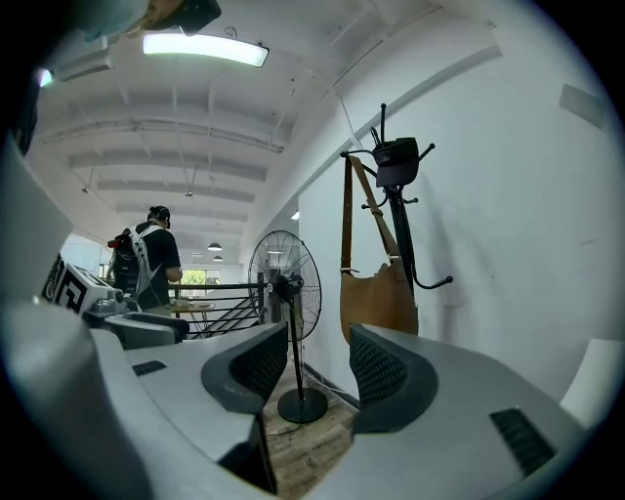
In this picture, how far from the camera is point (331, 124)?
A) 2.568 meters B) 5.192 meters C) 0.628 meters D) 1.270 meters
D) 1.270 meters
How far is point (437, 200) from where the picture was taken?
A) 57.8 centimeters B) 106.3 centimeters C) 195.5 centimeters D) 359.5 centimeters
A) 57.8 centimeters
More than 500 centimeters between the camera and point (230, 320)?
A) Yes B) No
B) No
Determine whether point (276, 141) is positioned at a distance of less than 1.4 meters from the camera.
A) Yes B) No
B) No
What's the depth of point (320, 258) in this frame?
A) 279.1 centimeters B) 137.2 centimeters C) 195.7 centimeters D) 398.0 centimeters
B) 137.2 centimeters
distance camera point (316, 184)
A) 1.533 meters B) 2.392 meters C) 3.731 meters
A) 1.533 meters
